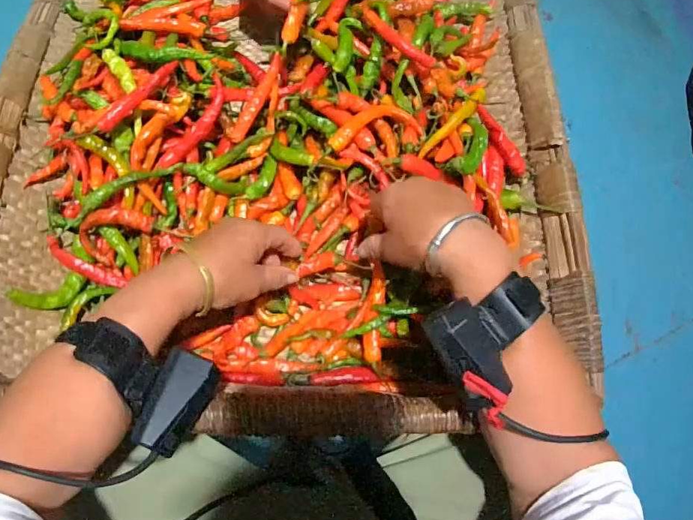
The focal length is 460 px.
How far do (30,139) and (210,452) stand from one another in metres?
0.357

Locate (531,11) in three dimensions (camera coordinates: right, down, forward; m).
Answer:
(0.226, -0.286, 0.457)

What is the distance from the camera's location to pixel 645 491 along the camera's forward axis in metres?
1.158

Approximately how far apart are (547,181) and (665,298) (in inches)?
36.55

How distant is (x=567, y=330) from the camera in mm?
380

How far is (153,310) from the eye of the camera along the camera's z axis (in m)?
0.287

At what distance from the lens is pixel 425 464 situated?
382 millimetres

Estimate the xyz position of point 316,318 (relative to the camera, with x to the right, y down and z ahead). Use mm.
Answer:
(-28, 55, 435)

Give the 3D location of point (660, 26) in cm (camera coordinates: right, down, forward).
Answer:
(118.6, -81.9, 124.5)

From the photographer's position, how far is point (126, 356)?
0.853 ft

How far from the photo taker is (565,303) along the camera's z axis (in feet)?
1.278

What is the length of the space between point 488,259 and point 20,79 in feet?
1.504

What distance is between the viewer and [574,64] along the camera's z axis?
3.664 feet

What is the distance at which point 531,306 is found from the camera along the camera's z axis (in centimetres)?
28.8

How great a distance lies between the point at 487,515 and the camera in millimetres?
360
